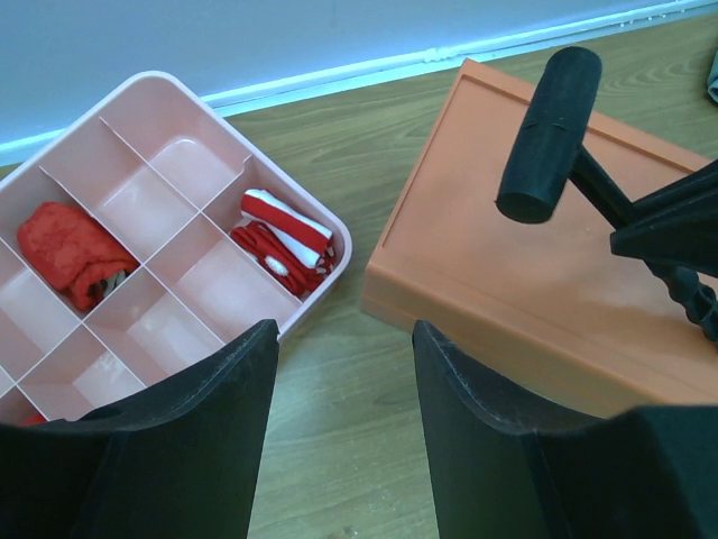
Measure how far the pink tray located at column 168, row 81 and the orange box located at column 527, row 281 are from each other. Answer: 12.4 inches
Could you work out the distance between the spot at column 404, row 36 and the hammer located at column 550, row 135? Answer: 13.7 inches
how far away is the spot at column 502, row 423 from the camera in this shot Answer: 2.5 inches
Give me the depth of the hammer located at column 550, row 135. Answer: 6.3 inches
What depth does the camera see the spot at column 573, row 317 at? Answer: 10.0 inches
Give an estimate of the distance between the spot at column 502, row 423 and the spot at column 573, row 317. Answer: 8.5 inches
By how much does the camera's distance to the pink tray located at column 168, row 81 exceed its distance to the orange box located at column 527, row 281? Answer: 3.7 inches
